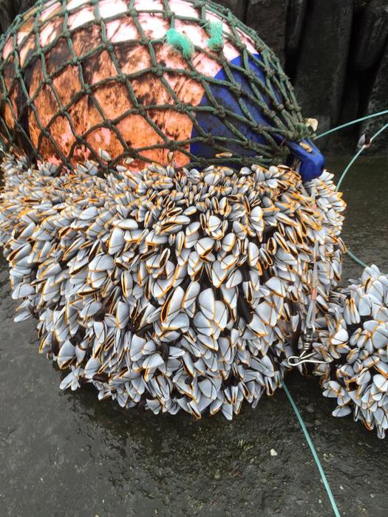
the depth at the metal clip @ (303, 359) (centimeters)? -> Around 98 cm.
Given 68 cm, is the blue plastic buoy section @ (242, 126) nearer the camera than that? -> Nope.
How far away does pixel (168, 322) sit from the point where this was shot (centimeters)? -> I'd estimate 87 cm.
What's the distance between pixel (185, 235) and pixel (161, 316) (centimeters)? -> Close to 13 cm.
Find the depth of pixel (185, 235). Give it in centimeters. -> I'd estimate 87 cm.
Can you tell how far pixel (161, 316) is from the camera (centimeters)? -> I'd estimate 87 cm.
